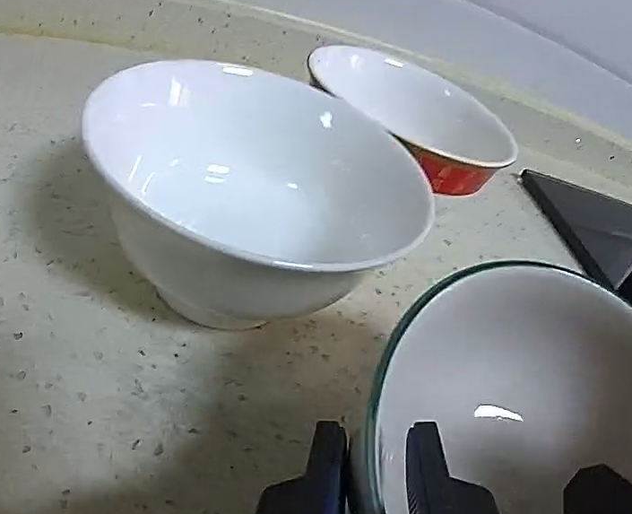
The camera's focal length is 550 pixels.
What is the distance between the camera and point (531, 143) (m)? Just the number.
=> 0.426
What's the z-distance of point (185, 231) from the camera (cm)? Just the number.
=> 12.0
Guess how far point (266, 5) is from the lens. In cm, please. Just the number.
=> 33.0
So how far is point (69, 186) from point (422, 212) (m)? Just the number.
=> 0.137
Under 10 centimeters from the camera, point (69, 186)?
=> no
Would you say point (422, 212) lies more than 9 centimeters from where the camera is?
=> yes
